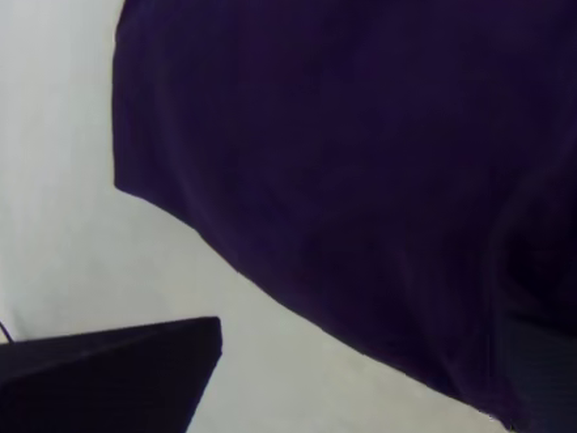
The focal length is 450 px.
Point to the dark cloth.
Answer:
(390, 113)

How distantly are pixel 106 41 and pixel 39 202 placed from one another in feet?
0.639

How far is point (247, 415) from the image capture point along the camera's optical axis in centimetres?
27.1

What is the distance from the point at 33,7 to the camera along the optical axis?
0.409 metres

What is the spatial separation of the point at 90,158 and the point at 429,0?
0.976ft

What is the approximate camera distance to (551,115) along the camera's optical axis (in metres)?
0.104

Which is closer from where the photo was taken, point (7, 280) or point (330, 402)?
point (330, 402)

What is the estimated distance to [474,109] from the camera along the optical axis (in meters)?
0.118

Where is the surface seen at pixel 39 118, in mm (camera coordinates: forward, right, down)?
(400, -257, -97)

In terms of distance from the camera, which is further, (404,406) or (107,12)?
(107,12)

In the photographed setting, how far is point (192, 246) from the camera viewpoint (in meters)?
0.274

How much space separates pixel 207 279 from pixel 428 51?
0.634ft

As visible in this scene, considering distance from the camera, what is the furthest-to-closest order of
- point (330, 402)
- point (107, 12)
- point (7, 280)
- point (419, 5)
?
point (7, 280) > point (107, 12) > point (330, 402) > point (419, 5)

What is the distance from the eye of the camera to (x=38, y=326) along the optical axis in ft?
1.562

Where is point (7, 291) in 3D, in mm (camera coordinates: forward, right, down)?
(543, -406, 103)

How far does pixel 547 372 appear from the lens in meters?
0.075

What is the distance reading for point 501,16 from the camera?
111mm

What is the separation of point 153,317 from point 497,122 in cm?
27.2
